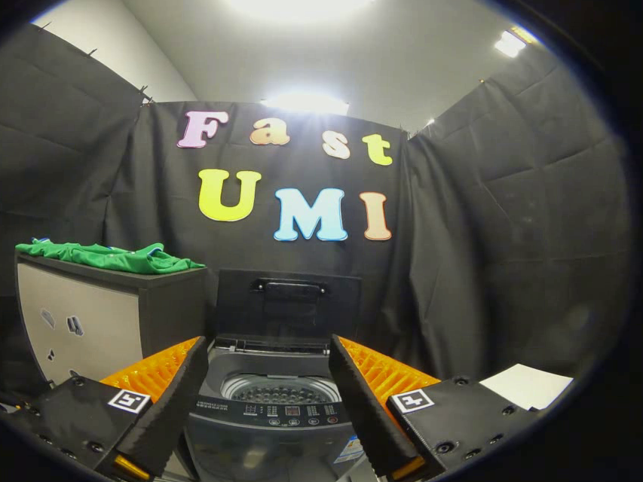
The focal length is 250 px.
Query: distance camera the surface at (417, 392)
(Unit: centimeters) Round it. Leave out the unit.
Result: 7
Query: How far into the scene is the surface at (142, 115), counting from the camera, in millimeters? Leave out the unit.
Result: 1010
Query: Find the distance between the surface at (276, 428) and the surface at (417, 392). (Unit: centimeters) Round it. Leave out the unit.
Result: 40
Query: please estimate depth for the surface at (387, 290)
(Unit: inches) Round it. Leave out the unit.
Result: 50
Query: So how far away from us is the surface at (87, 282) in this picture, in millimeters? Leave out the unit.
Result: 253
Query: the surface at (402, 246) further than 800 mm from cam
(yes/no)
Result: yes
